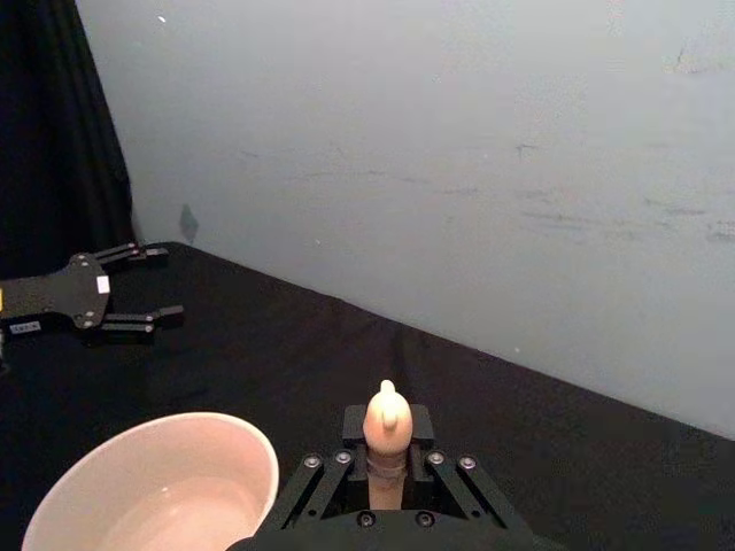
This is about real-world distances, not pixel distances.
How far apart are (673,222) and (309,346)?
0.367 metres

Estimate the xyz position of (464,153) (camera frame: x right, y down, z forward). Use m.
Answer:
(0.096, -0.119, 0.437)

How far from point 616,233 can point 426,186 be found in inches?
7.34

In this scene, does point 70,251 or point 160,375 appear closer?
point 160,375

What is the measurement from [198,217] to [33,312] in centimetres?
48.6

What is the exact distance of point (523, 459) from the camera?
35.7 cm

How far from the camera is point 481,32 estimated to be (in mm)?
386

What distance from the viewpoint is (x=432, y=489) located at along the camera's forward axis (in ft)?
0.429

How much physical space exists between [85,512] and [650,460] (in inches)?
15.62

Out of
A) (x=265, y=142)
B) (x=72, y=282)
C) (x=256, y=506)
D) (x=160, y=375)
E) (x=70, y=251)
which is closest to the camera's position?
(x=256, y=506)

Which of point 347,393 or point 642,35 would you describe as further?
point 347,393

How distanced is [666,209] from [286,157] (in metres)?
0.434

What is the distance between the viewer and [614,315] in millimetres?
399

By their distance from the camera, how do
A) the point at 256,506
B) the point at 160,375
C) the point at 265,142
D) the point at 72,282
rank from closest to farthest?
the point at 256,506
the point at 72,282
the point at 160,375
the point at 265,142

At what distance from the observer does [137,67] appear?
75.2cm

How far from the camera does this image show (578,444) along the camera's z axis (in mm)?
365

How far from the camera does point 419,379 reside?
45.1cm

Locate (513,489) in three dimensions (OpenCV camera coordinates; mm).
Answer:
(111, 160, 336)

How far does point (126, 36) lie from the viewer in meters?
0.739

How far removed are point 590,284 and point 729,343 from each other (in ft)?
0.356

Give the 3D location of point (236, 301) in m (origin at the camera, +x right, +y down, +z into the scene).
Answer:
(-0.179, 0.035, 0.627)

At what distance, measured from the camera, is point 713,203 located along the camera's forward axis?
326 mm

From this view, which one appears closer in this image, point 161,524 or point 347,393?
point 161,524
